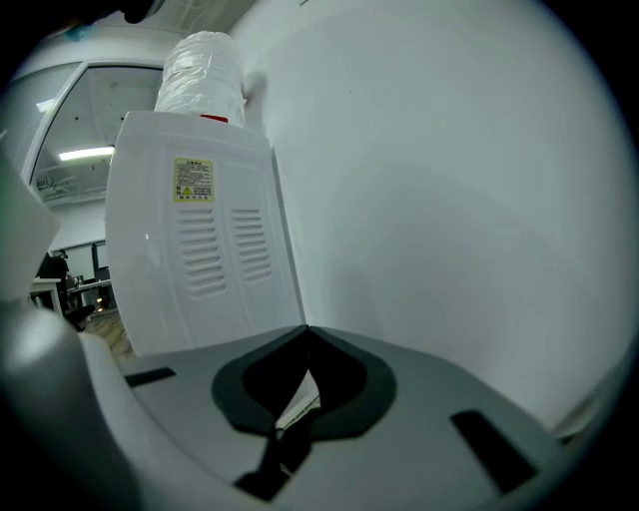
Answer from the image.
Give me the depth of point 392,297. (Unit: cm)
about 17.5 centimeters
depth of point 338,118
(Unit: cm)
about 16.8 centimeters
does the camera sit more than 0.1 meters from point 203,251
yes
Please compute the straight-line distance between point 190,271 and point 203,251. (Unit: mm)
about 31 millimeters
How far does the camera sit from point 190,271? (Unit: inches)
about 6.1 inches
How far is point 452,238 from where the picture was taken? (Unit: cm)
about 12.3 centimeters
